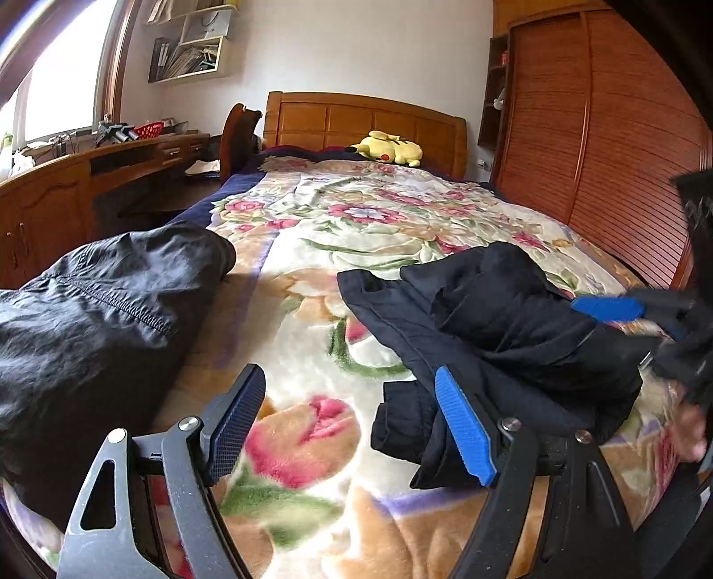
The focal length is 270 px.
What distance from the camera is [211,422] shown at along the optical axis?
7.0cm

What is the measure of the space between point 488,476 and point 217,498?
152 mm

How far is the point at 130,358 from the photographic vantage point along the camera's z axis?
0.467 ft

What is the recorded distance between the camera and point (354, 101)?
4.890ft

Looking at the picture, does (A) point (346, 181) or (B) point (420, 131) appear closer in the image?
(A) point (346, 181)

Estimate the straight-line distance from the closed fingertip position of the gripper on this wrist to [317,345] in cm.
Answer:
13.4

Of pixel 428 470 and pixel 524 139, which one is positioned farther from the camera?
pixel 524 139

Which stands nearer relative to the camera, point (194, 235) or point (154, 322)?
point (154, 322)

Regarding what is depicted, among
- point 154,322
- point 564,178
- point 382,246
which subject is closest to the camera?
point 154,322

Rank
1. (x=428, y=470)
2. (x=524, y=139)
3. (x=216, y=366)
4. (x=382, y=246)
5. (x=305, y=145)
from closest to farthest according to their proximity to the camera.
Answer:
(x=428, y=470) < (x=216, y=366) < (x=382, y=246) < (x=524, y=139) < (x=305, y=145)

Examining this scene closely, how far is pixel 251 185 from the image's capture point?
34.66 inches

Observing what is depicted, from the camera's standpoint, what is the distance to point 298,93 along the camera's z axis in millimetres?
1420

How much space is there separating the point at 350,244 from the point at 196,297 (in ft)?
1.022

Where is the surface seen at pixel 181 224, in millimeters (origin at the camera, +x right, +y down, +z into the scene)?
(-191, -86, 264)

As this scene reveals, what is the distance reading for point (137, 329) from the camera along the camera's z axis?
168 mm

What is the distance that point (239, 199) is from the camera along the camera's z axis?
702mm

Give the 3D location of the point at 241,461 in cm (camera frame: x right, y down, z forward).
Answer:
(-7.0, 10.5, 14.7)

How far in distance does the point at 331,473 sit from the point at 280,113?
191.2 cm

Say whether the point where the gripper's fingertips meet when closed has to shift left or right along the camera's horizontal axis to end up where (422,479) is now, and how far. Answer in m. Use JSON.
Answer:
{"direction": "right", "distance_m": 0.039}

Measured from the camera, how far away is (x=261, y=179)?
1003mm

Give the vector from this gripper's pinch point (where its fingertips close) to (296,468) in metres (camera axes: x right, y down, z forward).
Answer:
(-0.033, 0.071, 0.017)

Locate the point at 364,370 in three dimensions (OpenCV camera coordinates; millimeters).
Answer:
(14, 63, 242)

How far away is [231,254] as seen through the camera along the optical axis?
1.086ft

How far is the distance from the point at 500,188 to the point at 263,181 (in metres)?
1.456

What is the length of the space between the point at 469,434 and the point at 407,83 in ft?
7.070

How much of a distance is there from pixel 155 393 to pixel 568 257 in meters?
0.998

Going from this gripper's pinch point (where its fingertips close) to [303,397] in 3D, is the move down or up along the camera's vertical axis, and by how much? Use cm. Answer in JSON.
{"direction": "down", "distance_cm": 4.1}
